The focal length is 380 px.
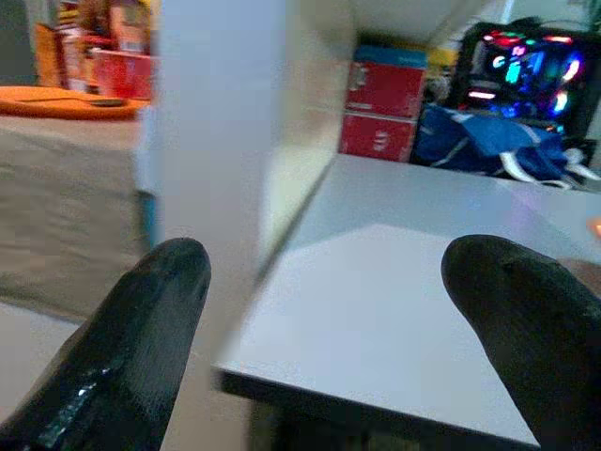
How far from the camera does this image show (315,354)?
0.729 ft

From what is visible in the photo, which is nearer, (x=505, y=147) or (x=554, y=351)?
(x=554, y=351)

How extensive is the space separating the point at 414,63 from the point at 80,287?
0.800 m

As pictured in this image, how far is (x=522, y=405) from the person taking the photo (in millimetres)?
75

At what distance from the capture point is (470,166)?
36.29 inches

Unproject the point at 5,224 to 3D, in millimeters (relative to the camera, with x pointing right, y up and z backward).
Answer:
(-279, -5, -358)

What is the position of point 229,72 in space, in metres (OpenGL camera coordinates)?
(-0.049, 0.102, -0.264)

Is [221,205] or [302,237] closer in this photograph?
[221,205]

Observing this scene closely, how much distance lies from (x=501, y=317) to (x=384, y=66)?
85.1 centimetres

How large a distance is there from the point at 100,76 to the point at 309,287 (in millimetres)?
570

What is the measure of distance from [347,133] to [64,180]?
0.661 metres

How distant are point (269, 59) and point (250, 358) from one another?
191 mm

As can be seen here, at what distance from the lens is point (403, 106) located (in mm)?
851

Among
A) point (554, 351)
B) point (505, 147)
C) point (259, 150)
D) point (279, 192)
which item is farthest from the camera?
point (505, 147)

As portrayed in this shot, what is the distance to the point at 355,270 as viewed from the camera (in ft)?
1.087

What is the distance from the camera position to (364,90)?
854 mm

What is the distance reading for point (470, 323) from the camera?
0.093 meters

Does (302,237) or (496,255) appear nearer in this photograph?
(496,255)

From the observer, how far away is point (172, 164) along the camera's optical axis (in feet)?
0.975

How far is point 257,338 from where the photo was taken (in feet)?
0.747

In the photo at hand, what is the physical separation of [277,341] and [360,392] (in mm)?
57

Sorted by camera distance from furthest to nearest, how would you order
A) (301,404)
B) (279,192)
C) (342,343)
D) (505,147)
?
(505,147), (279,192), (342,343), (301,404)

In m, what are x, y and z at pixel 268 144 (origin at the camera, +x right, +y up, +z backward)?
(-0.023, 0.054, -0.275)
